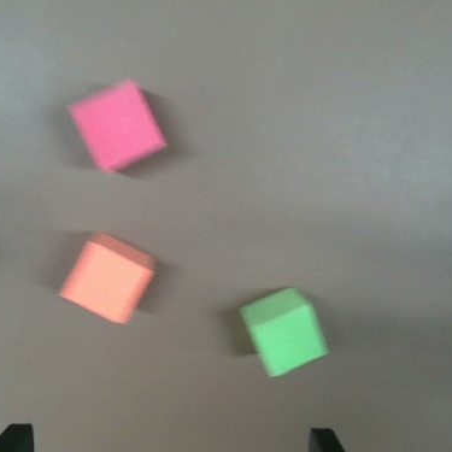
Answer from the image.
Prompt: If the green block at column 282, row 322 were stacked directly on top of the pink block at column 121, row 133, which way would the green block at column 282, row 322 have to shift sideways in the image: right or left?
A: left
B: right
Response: A

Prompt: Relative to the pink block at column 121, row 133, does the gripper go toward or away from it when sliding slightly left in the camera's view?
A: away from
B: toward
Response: B

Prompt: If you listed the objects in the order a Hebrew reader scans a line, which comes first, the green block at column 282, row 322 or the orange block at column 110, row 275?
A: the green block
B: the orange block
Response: A

